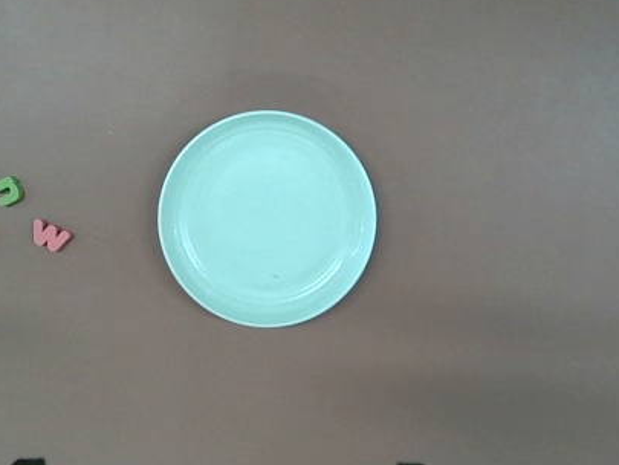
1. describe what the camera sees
A pale mint-green plate sits on a brownish surface, with a pink letter W and a partly cut-off green letter off to the left.
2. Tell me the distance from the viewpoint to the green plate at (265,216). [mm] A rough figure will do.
Approximately 559 mm
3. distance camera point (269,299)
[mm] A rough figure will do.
Approximately 566 mm
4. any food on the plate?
No, there's no food on it.
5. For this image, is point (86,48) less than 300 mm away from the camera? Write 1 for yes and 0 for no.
0
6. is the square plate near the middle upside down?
The plate is round, and it's right side up.
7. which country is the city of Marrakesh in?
Marrakesh is in Morocco.
